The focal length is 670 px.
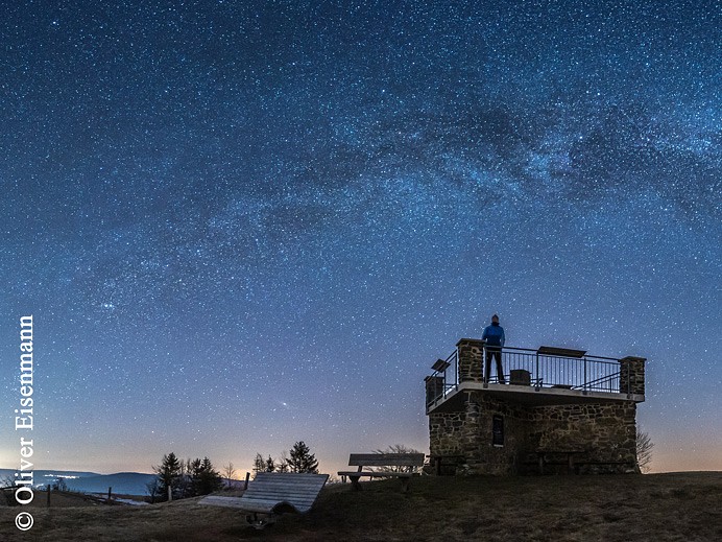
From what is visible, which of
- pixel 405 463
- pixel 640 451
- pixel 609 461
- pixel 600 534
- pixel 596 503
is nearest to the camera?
pixel 600 534

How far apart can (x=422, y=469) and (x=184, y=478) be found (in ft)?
130

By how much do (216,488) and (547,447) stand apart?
107 ft

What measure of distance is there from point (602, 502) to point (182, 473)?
163 feet

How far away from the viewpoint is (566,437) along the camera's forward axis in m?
22.1

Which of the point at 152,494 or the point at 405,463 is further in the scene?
the point at 152,494

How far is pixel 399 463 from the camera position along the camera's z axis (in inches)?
708

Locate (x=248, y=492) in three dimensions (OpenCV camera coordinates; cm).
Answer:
(-263, 519, 1567)

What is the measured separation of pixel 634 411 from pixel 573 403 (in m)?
1.93

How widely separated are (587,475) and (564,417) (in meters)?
2.31

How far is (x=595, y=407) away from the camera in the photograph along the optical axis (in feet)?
72.0

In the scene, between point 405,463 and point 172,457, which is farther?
point 172,457

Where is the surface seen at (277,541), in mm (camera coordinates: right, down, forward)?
(-1649, 5306, 13117)

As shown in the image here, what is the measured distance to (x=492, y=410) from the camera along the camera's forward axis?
20.8 metres

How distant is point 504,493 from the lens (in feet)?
55.7

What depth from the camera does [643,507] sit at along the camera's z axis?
1452 cm

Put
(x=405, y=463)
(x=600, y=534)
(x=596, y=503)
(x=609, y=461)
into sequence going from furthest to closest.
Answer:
(x=609, y=461) > (x=405, y=463) > (x=596, y=503) > (x=600, y=534)

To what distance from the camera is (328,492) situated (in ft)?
61.1

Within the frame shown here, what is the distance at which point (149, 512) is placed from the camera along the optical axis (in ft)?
56.0

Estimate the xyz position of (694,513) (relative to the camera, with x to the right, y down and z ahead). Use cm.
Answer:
(676, 491, 1355)

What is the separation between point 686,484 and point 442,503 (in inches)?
242

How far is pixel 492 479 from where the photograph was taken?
19.1 m
